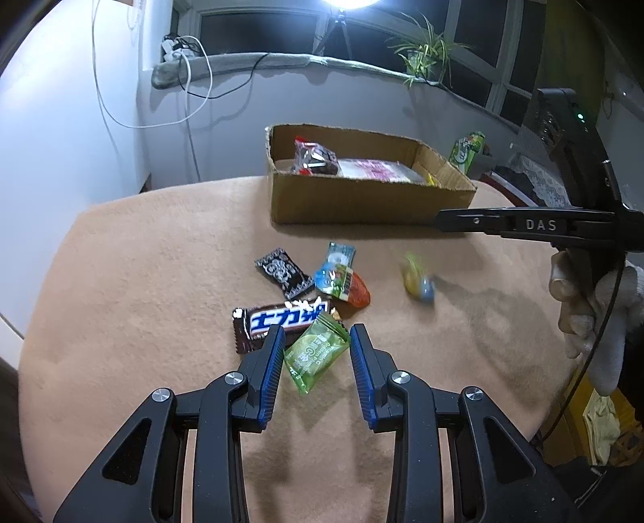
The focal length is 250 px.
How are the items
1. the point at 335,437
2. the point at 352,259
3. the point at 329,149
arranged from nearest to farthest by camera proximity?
the point at 335,437, the point at 352,259, the point at 329,149

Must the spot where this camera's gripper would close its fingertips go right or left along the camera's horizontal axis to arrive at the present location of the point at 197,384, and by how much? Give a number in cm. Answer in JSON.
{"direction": "left", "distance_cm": 7.7}

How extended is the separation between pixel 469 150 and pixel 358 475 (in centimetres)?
106.2

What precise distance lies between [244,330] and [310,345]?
0.185ft

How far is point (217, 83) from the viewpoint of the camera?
48.2 centimetres

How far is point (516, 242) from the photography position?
1.042 ft

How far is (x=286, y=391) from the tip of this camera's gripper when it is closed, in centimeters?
4.8

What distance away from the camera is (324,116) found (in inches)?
25.38

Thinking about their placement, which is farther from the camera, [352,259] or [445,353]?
[352,259]

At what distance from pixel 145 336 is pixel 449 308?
0.849ft

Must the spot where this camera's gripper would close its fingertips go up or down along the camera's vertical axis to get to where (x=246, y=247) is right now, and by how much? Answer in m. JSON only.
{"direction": "up", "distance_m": 0.054}

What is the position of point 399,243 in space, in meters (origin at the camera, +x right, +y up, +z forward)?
(0.090, 0.027, 0.262)

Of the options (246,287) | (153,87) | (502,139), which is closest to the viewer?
(246,287)

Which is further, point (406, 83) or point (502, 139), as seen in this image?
point (502, 139)

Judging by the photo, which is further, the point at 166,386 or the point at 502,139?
the point at 502,139

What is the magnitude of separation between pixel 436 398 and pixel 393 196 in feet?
0.70

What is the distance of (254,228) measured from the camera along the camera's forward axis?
247 millimetres

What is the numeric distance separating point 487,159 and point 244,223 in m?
1.05

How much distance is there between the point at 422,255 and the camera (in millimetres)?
253

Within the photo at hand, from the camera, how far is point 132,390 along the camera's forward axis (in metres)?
0.12

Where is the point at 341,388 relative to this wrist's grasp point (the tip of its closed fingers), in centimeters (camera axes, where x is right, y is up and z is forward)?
(1.6, -4.4, 1.6)

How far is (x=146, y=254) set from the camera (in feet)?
0.67

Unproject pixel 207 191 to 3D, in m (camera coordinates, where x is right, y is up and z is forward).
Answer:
(-0.143, 0.099, 0.287)

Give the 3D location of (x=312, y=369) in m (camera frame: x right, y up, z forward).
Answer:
(-0.002, -0.048, 0.110)

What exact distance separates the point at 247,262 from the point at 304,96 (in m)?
0.61

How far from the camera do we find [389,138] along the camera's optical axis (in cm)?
35.8

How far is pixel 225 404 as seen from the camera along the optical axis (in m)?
0.06
